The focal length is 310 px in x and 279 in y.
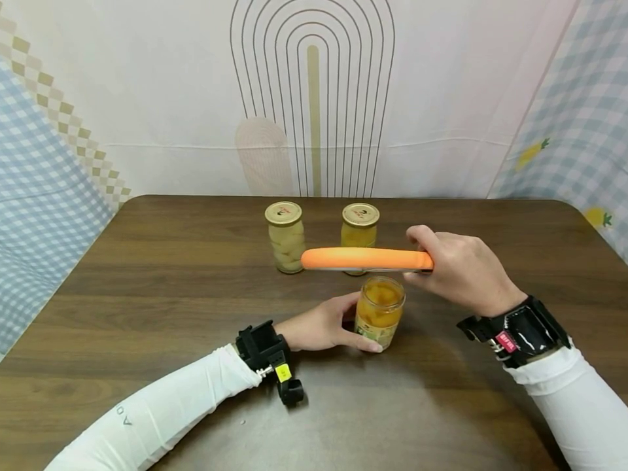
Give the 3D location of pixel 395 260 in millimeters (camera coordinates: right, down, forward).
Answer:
(83, 28, 316)

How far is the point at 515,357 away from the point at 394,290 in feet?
0.485

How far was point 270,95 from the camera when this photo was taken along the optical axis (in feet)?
1.711

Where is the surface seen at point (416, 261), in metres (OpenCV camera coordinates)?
(0.107, 0.030, 0.322)

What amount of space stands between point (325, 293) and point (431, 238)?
0.816 ft

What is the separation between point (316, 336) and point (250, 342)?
0.267 feet

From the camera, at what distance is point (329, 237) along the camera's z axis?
60.1 cm

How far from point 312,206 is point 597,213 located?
57.5 centimetres

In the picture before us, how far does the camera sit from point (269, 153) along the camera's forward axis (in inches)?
24.41

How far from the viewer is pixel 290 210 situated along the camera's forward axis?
469 mm

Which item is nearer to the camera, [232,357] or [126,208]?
[232,357]

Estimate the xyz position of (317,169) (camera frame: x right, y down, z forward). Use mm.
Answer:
(8, -151, 649)

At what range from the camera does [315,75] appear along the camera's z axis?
493 mm

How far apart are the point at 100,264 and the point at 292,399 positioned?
0.445 m

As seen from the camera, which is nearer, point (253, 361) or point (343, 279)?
point (253, 361)

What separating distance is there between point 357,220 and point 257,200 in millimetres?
341

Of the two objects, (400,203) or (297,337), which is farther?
(400,203)

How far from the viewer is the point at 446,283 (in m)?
0.341

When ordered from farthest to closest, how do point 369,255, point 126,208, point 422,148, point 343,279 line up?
point 126,208 → point 422,148 → point 343,279 → point 369,255

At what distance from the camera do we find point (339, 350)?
1.508 ft

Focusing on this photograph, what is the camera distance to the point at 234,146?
0.606 m

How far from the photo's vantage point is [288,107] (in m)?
0.539

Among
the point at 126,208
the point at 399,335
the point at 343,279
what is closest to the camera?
the point at 399,335
